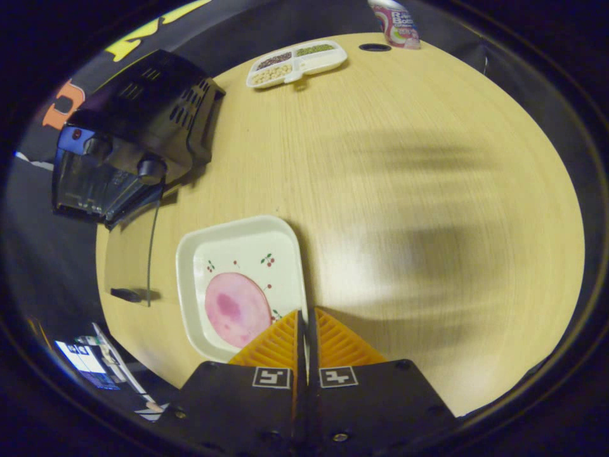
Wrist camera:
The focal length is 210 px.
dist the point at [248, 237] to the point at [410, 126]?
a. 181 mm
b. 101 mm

a.

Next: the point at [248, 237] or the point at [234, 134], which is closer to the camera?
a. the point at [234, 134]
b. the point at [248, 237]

b.

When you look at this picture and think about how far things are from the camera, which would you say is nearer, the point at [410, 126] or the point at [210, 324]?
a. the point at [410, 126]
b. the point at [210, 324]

a.

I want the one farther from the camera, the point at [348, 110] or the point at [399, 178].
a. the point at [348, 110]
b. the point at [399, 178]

a.

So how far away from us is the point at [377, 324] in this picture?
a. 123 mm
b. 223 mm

a.

